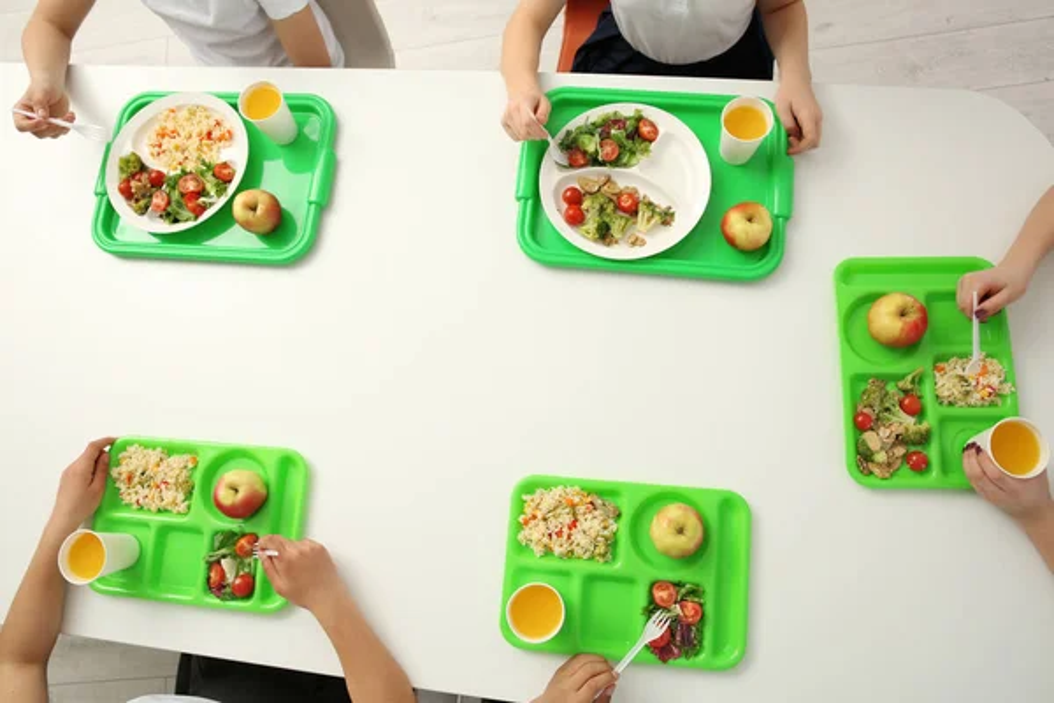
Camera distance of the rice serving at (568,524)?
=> approx. 1.24 m
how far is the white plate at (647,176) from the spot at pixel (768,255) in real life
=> approx. 0.22 m
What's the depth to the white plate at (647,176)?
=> approx. 1.35 m
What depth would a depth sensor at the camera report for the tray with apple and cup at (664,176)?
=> approx. 1.35 m
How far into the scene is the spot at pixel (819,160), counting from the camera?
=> approx. 1.34 m
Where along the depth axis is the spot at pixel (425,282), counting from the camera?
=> approx. 1.36 m
